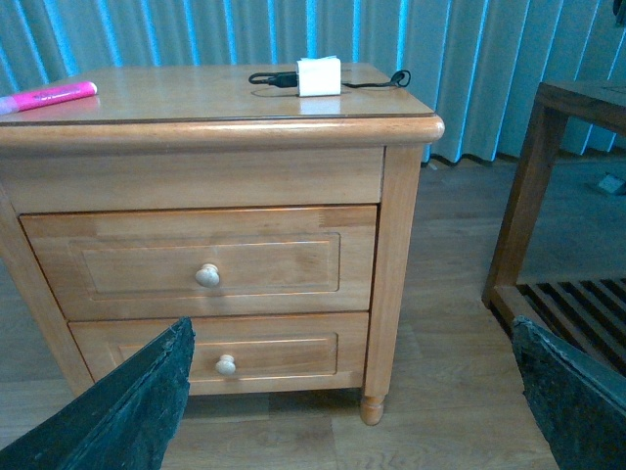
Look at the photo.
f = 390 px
Can you tell how much farther the camera is from the point at x=475, y=257 than from the point at x=582, y=436 (inches)?
About 38 in.
The point at x=282, y=208 is less than 10 in from camera, true?
Nope.
Which is farther away in this picture, the point at x=375, y=300 or the point at x=104, y=39?
The point at x=104, y=39.
Estimate the distance between the camera and the point at x=299, y=240. (Unit: inches)
About 17 in.
What is the distance between the camera and the point at x=43, y=174 (inches)?
About 14 in.
how far is the point at x=582, y=436 from the point at x=282, y=208 in real life
(Unit: inches)
About 14 in.
How far is it from the point at x=475, y=257 over to the point at x=104, y=39 (inches)?
About 53 in.
How far from the point at x=375, y=300 is the point at x=43, y=174 (inches)?
About 15 in.
